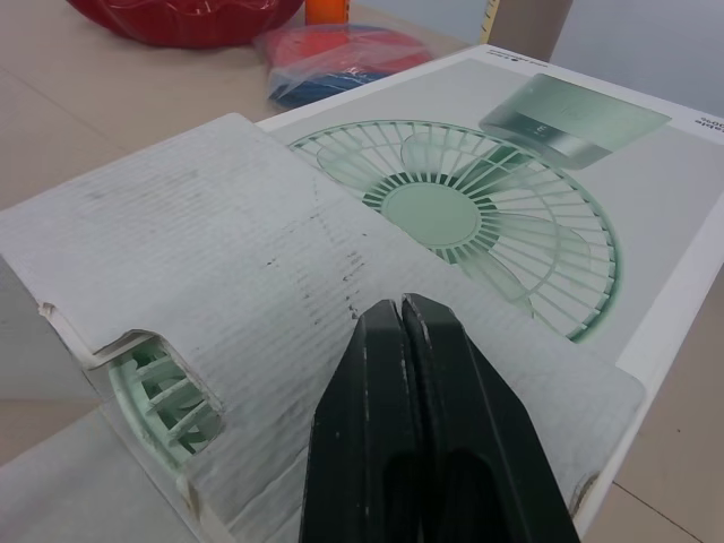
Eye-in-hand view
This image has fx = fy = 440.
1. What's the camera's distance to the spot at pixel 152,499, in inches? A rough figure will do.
6 in.
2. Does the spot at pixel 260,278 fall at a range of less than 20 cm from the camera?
Yes.
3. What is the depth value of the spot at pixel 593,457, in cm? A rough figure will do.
9 cm.
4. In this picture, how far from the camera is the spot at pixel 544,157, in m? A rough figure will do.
0.16 m.
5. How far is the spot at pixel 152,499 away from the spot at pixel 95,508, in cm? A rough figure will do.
2 cm.
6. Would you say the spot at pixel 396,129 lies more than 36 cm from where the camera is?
No.
